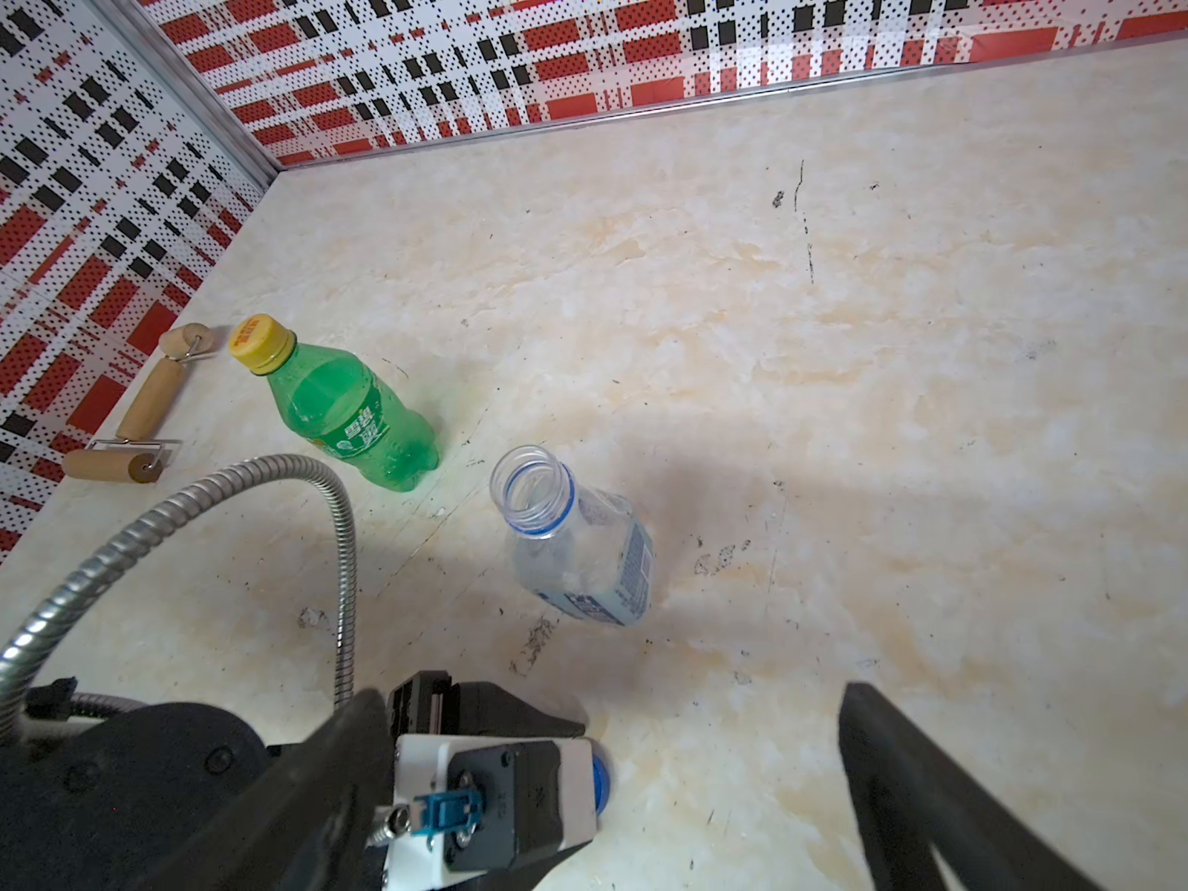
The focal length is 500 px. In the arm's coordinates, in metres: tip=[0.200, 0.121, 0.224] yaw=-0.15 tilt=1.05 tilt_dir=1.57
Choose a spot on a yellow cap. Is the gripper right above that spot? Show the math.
Yellow cap: pixel (260, 344)
Spot straight below the gripper: (715, 760)
Error right in the picture ≈ -0.226 m
Error up in the picture ≈ 0.185 m
Picture right, in the arm's axes = (cos(yaw), sin(yaw)) = (cos(-0.15), sin(-0.15)) = (0.989, -0.149)
Picture up, in the arm's axes = (-sin(yaw), cos(yaw)) = (0.149, 0.989)
Move = error right × picture right + error up × picture up = -0.226 × (0.989, -0.149) + 0.185 × (0.149, 0.989) = (-0.196, 0.217) m
New position = tip + move = (0.200, 0.121) + (-0.196, 0.217) = (0.004, 0.338) m
Length of the move = √((-0.196)² + 0.217²) = 0.292 m
Lined up (within 0.02 m)? 0.292 ≥ 0.02, so no
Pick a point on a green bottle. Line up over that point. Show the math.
Green bottle: pixel (340, 406)
Spot straight below the gripper: (715, 760)
Error right in the picture ≈ -0.216 m
Error up in the picture ≈ 0.182 m
Picture right, in the arm's axes = (cos(yaw), sin(yaw)) = (cos(-0.15), sin(-0.15)) = (0.989, -0.149)
Picture up, in the arm's axes = (-sin(yaw), cos(yaw)) = (0.149, 0.989)
Move = error right × picture right + error up × picture up = -0.216 × (0.989, -0.149) + 0.182 × (0.149, 0.989) = (-0.187, 0.212) m
New position = tip + move = (0.200, 0.121) + (-0.187, 0.212) = (0.013, 0.333) m
Length of the move = √((-0.187)² + 0.212²) = 0.283 m
Already lined up (within 0.02 m)? 0.283 ≥ 0.02, so no
